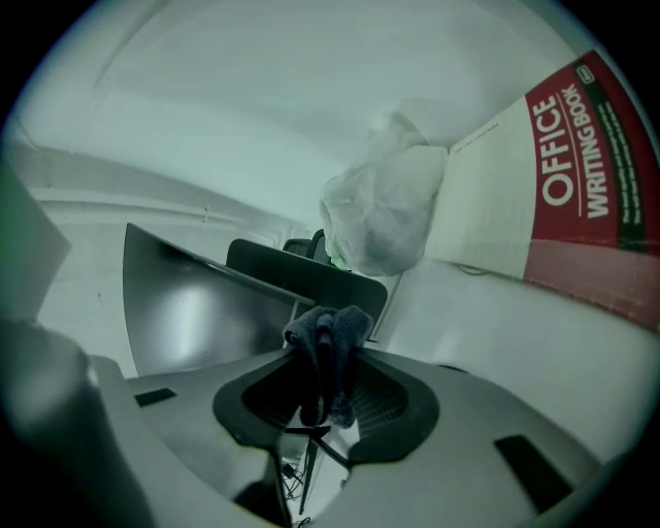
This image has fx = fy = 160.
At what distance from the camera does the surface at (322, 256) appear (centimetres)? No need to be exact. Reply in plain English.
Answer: 97 centimeters, roughly.
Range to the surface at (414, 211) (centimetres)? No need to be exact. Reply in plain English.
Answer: 16 centimeters or so.
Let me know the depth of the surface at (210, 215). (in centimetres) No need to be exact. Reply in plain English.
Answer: That's 192 centimeters.
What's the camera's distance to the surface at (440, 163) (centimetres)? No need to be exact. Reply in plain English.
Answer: That's 15 centimeters.
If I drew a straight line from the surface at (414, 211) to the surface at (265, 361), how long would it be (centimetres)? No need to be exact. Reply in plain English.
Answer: approx 19 centimeters
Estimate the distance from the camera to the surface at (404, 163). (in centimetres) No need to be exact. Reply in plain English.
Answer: Approximately 16 centimeters.
